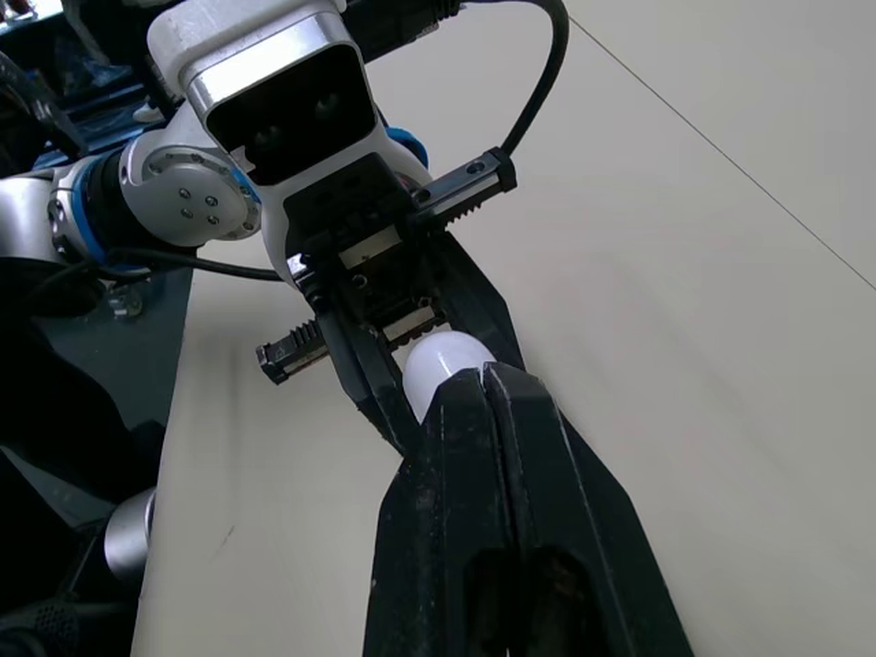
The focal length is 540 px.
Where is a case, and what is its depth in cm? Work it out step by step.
Pixel: (445, 362)
Edge pixels: (405, 394), (473, 337)
Apparent size = sqrt((473 - 405)^2 + (394 - 337)^2) = 89 px
Real size: about 1.9 cm
Depth = focal length * real size / apparent size = 540 * 1.9 / 89 = 11.5 cm
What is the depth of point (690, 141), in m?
0.367
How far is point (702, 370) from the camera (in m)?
0.262
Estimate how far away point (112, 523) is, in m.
0.356
